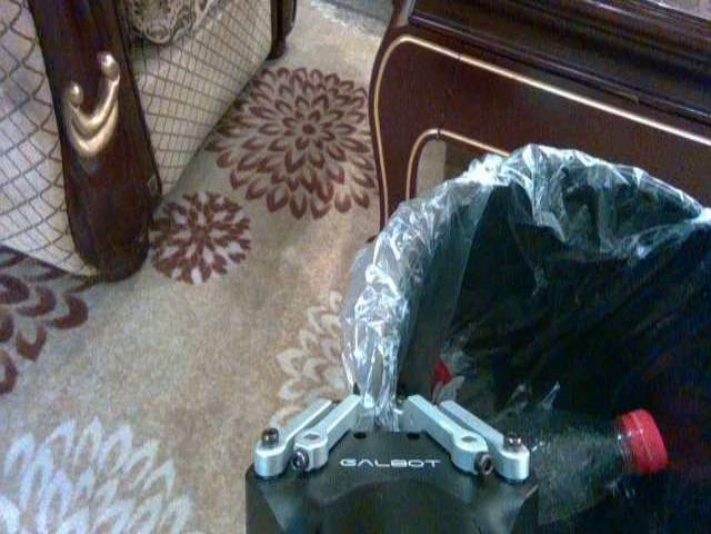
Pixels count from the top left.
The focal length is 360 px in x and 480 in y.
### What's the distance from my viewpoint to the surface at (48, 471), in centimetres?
Around 52.4 cm.

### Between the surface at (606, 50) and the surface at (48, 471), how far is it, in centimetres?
Around 89.0 cm.

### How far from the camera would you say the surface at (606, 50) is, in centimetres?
Around 46.3 cm.

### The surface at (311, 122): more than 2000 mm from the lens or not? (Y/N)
N.

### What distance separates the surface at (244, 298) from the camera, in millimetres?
Around 730 mm.

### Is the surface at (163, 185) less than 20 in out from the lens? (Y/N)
N.

